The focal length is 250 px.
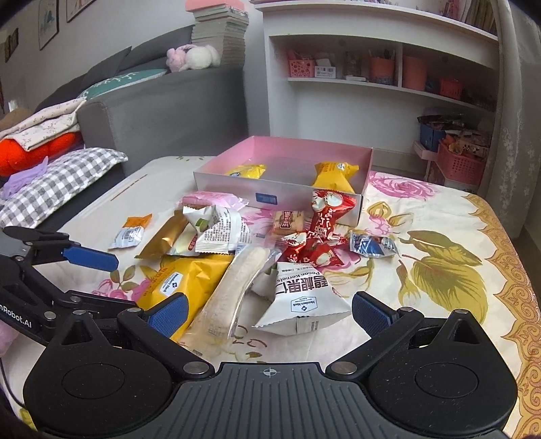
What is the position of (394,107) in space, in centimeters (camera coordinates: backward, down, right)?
(-102.4, -62.0, 61.1)

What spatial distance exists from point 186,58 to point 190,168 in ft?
2.091

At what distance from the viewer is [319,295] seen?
185mm

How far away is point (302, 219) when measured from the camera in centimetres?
29.6

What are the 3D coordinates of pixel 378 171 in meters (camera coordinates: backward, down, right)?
(-1.192, -0.323, 0.554)

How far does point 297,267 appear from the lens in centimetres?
20.4

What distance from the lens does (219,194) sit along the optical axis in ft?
1.112

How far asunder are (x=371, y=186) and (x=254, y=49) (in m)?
1.079

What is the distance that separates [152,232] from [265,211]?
6.53 inches

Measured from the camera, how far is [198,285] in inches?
8.31

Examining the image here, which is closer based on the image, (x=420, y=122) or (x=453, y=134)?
(x=453, y=134)

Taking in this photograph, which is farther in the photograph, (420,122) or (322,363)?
(420,122)

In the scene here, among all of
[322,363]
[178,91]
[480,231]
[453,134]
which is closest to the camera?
[322,363]

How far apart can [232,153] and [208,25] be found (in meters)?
0.844

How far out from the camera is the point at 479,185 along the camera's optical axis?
2.364 ft

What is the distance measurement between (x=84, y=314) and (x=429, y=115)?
1.313 m

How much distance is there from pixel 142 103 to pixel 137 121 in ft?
0.188

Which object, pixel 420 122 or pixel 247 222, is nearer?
pixel 247 222

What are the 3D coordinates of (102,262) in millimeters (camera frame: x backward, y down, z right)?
(-209, 28, -167)

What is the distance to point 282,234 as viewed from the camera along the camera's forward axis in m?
0.285

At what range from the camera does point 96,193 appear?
1.622 feet

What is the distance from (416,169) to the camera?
1.155 m

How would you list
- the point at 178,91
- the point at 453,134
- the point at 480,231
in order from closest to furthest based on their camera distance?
the point at 480,231
the point at 178,91
the point at 453,134
